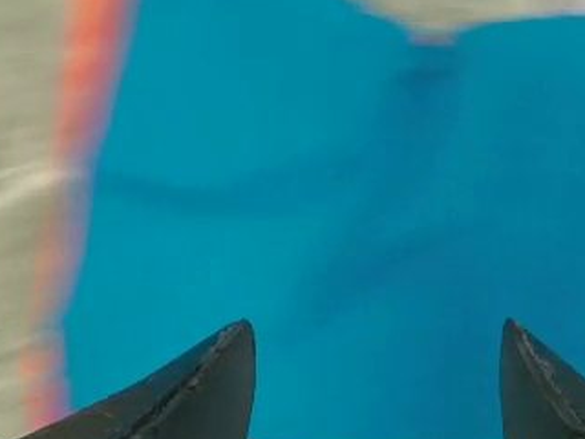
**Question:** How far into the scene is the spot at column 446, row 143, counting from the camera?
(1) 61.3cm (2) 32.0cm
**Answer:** 2

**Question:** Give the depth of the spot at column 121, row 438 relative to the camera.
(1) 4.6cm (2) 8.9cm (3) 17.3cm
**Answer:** 2

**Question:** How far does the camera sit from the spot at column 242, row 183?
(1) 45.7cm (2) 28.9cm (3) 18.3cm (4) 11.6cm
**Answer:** 2

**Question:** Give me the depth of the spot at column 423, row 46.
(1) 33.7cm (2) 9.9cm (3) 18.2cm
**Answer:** 1

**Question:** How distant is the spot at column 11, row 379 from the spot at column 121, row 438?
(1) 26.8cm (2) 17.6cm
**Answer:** 1

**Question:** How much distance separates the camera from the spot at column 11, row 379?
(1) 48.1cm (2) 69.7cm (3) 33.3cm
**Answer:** 3

